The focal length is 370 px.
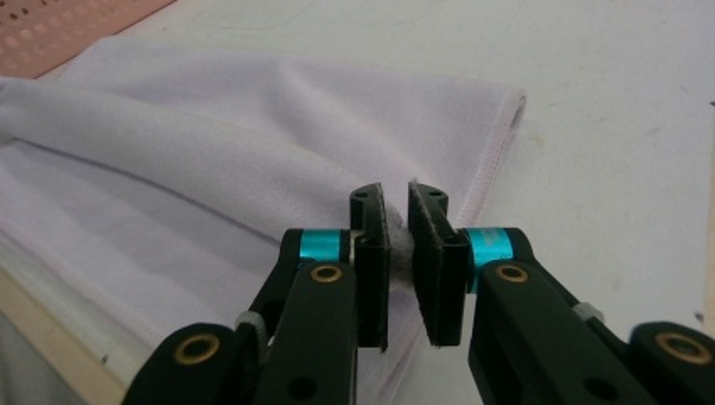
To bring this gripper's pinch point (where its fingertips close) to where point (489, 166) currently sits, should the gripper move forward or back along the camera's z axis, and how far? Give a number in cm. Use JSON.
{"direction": "forward", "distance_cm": 6.2}

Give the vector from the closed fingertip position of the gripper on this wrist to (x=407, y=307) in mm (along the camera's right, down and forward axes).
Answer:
(7, 27, 5)

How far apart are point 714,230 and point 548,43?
0.523 ft

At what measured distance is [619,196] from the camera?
160 mm

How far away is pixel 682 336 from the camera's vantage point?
5.4cm

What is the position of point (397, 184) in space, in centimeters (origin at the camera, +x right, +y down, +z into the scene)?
(1.9, -0.8, 17.5)

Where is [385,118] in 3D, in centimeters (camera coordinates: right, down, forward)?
(1.5, -4.5, 19.8)

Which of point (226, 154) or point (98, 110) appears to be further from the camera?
point (98, 110)

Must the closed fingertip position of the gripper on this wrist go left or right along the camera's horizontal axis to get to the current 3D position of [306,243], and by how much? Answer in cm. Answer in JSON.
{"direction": "left", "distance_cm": 2.0}

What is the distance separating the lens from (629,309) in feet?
0.42

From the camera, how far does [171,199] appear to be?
8.11 inches

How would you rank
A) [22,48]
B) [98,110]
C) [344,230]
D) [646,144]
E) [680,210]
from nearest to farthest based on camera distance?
[344,230] → [680,210] → [646,144] → [98,110] → [22,48]

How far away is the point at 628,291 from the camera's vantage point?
134mm

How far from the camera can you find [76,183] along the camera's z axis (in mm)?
232

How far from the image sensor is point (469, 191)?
0.556ft

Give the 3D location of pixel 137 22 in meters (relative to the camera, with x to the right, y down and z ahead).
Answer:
(-0.271, -0.221, 0.448)

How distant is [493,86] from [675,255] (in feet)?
0.35

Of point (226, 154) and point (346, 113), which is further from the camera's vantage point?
point (346, 113)

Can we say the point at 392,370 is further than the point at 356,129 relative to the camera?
No

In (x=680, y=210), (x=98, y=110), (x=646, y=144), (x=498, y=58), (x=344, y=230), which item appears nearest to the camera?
(x=344, y=230)

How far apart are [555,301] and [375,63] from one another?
24.6 cm

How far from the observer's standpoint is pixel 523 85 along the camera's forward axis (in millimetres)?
223

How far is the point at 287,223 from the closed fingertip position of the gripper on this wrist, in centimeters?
6.0

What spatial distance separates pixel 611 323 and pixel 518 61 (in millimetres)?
176

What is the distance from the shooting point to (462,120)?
18.5cm

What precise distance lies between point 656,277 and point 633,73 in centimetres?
13.9

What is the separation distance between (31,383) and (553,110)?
0.28 metres
